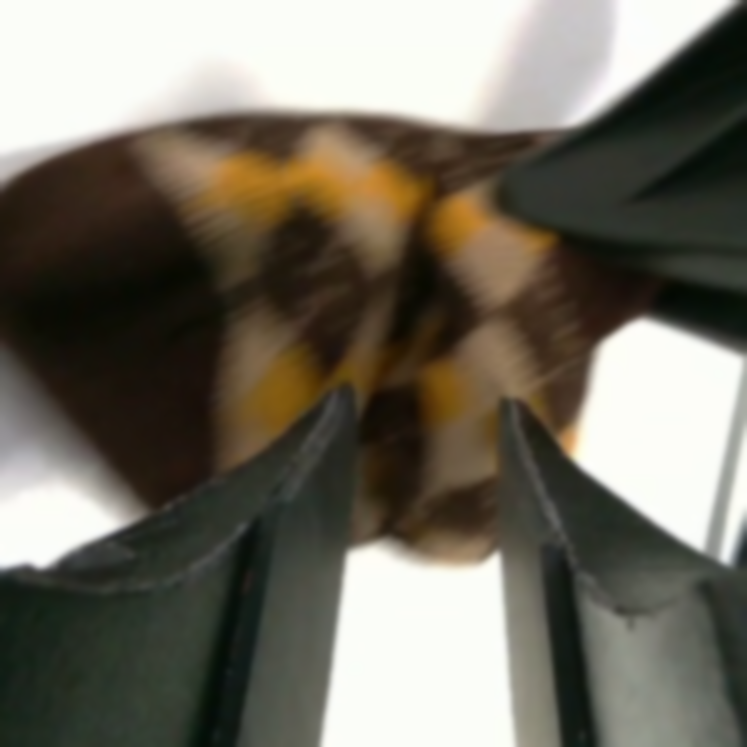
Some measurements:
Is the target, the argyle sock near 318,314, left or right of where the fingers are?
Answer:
left
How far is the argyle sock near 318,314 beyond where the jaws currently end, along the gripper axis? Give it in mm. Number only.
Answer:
15
